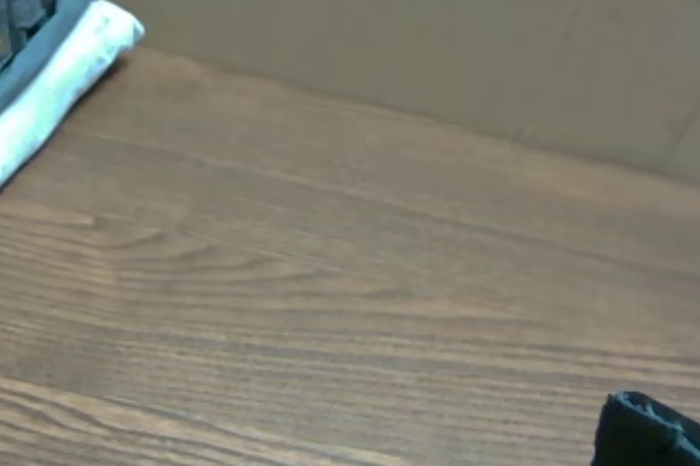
For alignment with the off-white near x=33, y=112, would you move the gripper left or right?
left
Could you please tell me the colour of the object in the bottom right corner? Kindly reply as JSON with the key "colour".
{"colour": "black"}
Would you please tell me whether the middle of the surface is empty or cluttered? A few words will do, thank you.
It is empty.
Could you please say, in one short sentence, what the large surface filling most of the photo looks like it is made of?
It looks like wood with a visible grain.
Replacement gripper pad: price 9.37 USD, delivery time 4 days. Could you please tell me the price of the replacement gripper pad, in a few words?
9.37 USD
Suppose you drive the end effector forward by 20 centimeters. Would you still come up short of the off-white near x=33, y=112? Reply YES or NO.
YES
